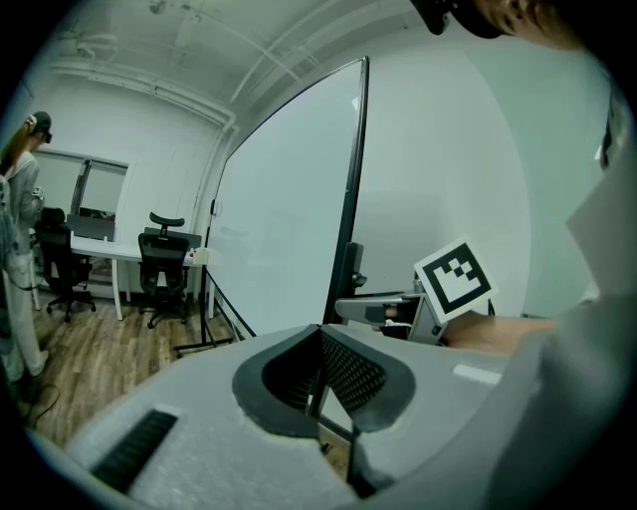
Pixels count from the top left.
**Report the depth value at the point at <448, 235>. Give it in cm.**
46.3 centimetres

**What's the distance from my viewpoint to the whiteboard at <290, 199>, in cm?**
35.3 centimetres

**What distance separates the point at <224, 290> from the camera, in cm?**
61.5 centimetres

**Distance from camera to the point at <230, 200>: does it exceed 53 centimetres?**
Yep

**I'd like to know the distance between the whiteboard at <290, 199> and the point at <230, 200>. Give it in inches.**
21.7 inches

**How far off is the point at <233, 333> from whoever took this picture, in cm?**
142.3 centimetres

